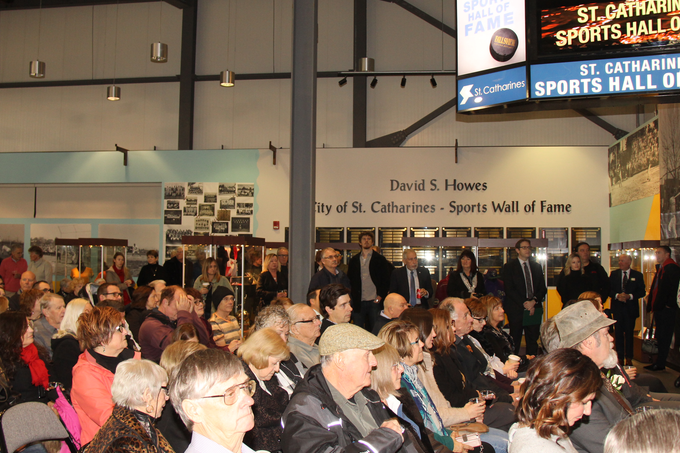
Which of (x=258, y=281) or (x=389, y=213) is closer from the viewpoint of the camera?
(x=258, y=281)

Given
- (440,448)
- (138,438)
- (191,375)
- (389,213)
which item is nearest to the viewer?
(191,375)

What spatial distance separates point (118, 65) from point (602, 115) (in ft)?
38.8

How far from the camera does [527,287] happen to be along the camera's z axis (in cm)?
894

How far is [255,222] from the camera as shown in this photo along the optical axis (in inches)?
577

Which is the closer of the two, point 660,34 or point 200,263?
point 660,34

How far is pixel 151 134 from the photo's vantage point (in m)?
15.5

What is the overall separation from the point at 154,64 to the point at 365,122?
5.63m

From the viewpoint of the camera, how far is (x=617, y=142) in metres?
13.1

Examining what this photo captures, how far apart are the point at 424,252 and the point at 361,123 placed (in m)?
3.90

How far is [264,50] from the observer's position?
50.3 feet

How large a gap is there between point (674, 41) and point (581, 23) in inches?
30.0

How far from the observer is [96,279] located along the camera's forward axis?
42.3 feet

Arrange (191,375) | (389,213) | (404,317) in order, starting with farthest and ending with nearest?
(389,213) > (404,317) > (191,375)

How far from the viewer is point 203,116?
15.4 meters

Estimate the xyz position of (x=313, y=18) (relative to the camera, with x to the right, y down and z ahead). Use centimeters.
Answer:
(-28, -225, 669)

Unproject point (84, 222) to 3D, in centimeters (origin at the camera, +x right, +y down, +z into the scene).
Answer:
(-640, -10, 1542)

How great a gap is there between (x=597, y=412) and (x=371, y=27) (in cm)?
1350

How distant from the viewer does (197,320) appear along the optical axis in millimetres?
6154

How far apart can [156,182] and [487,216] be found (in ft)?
25.9

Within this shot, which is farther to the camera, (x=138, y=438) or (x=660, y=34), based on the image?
(x=660, y=34)

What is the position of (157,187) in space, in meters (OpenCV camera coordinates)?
(-4.51, -0.97, 15.21)

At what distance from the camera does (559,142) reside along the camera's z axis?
14.4 metres
